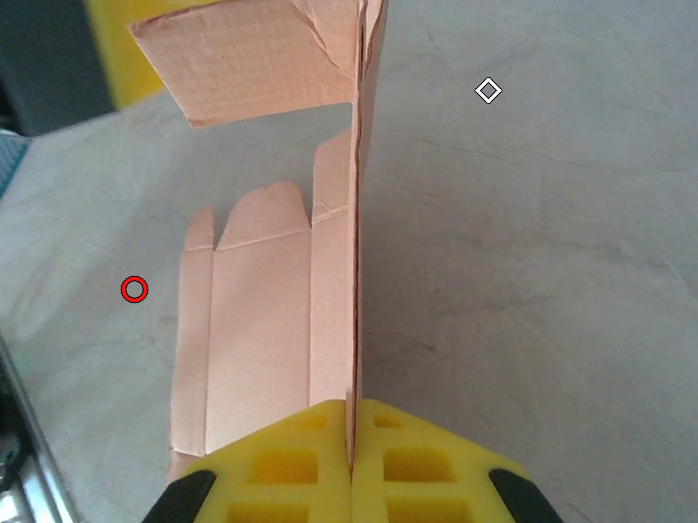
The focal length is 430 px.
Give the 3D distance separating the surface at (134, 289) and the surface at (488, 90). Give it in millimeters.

324 millimetres.

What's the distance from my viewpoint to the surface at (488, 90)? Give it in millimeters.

248 millimetres.

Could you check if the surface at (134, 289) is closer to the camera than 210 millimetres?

No.

